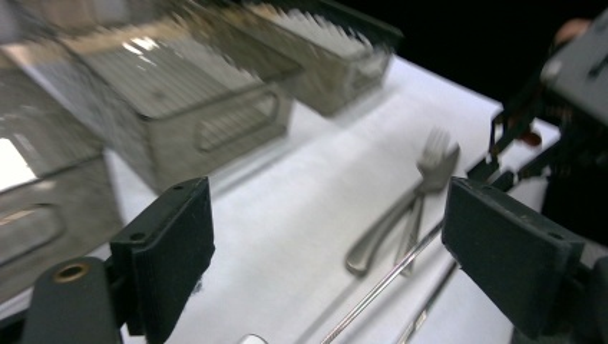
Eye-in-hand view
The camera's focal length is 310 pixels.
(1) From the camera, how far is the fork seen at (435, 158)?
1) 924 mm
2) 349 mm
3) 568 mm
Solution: 2) 349 mm
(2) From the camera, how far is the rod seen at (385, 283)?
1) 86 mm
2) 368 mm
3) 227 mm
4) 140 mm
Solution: 3) 227 mm
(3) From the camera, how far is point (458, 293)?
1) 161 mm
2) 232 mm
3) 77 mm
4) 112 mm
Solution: 2) 232 mm
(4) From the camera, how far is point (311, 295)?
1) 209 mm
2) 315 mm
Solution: 1) 209 mm
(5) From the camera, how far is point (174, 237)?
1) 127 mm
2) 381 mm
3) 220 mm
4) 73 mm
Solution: 4) 73 mm
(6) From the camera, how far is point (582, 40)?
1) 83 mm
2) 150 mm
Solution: 2) 150 mm
